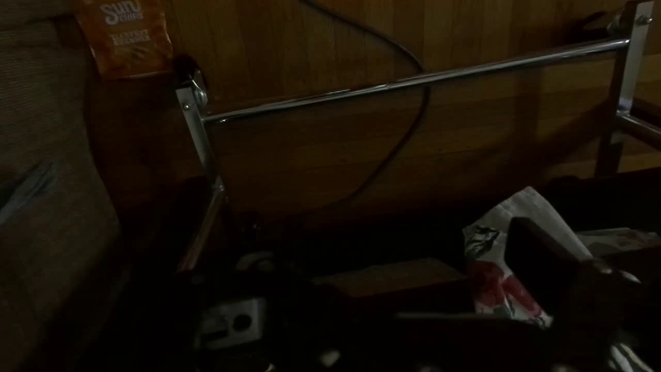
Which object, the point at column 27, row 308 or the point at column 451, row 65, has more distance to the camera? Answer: The point at column 451, row 65
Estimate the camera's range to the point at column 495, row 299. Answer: 35.9 cm
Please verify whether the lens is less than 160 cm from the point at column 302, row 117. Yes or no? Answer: Yes
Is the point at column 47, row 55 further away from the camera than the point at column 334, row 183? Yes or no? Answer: No
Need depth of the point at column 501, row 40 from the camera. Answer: 66.8 cm
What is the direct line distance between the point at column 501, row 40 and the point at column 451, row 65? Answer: 9.5 cm
